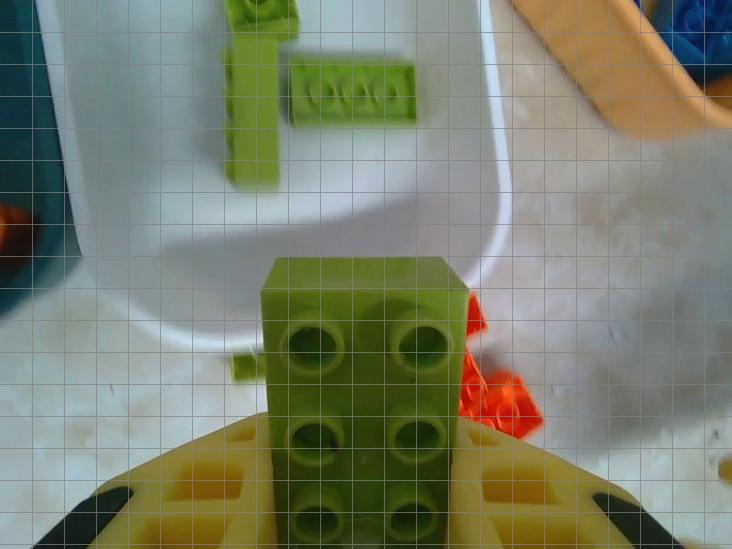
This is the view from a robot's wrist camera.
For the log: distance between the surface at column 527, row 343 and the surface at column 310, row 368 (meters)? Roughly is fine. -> 0.22 m
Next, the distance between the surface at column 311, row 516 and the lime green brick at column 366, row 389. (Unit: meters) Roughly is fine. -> 0.02 m
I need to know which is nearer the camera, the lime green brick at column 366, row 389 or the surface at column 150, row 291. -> The lime green brick at column 366, row 389
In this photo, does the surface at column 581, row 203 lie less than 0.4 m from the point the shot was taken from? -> Yes
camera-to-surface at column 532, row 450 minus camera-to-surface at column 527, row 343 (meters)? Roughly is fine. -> -0.19 m
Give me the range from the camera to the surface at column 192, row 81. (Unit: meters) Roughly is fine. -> 0.22 m
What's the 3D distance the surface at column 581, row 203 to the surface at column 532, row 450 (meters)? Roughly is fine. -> 0.23 m
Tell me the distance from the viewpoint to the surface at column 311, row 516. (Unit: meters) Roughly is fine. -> 0.06 m
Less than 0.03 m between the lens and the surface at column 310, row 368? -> No
